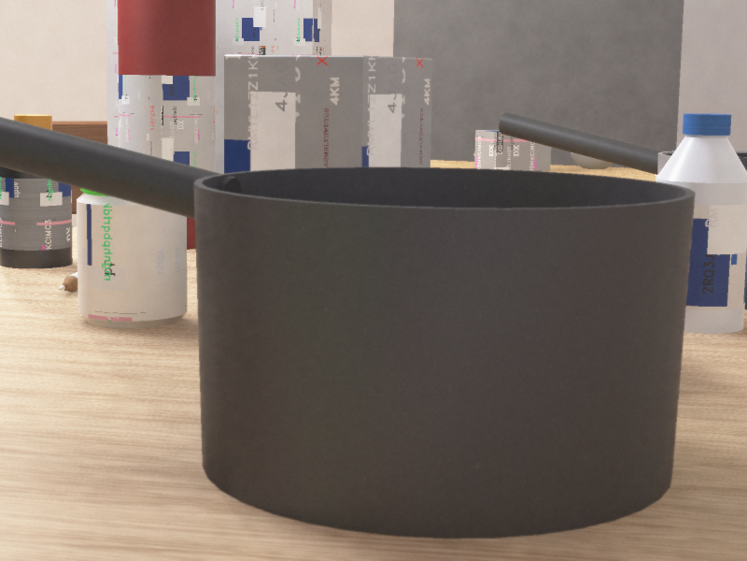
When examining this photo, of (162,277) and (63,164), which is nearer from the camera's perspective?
(63,164)

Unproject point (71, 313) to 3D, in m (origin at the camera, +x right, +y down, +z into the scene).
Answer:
(-0.199, 0.022, 0.872)

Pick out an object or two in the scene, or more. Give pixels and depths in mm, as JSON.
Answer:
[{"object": "bottle", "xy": [712, 222], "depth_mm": 830}]

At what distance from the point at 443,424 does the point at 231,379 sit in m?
0.087

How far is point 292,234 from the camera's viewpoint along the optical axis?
0.458m

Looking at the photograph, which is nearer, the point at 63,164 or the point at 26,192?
the point at 63,164

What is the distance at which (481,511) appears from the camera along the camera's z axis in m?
0.458

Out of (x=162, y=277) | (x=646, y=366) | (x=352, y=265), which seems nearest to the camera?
(x=352, y=265)

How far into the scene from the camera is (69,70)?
13.793ft

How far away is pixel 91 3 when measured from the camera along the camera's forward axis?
420.2 centimetres

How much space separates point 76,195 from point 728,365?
167.7cm

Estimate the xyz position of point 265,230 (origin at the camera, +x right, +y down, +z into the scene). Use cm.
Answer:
(-3.8, -1.8, 46.5)

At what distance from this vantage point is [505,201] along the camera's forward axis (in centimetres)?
62.9

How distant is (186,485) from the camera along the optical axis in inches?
20.21

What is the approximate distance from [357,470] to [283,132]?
12.32 inches

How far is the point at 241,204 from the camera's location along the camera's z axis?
0.473 meters

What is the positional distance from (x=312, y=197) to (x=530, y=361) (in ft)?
0.641

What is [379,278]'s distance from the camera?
0.447 metres
